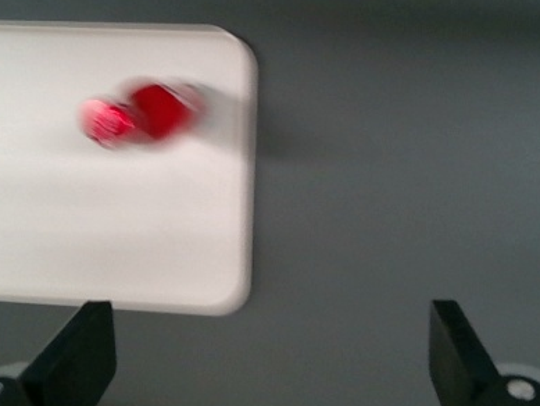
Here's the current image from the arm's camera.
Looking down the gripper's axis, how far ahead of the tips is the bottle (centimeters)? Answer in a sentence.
Along the tool axis, the bottle sits beyond the tool tip by 29.0 cm.
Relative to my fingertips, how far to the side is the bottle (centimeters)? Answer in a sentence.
Lining my fingers up with the bottle takes a sideways move of 12.0 cm to the left.
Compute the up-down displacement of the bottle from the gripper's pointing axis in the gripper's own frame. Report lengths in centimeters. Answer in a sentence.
According to the wrist camera, the bottle sits relative to the claw's center line at 2.5 cm up.
